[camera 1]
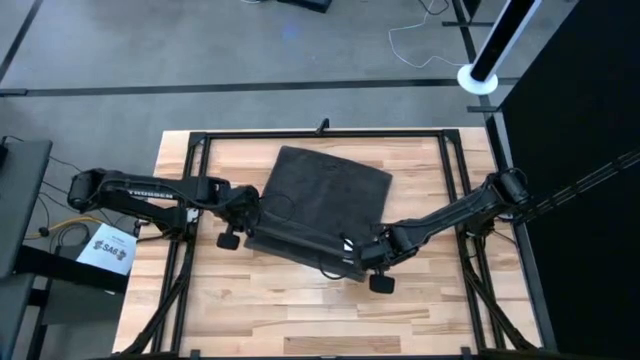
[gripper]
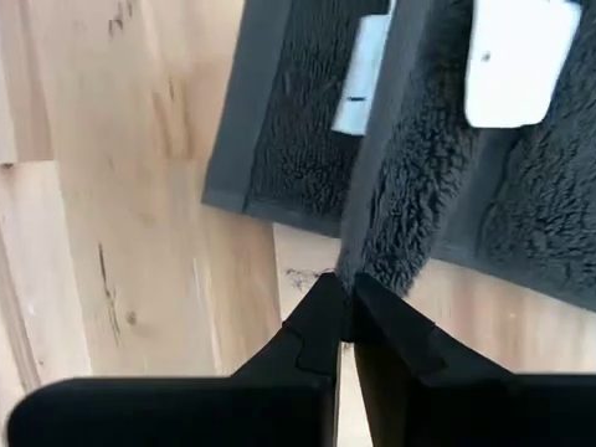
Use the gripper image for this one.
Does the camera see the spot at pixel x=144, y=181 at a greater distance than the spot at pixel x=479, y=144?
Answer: Yes
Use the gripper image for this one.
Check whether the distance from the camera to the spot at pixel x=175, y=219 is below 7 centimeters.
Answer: No
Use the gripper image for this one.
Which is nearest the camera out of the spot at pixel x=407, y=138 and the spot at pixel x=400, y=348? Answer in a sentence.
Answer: The nearer one is the spot at pixel x=400, y=348.
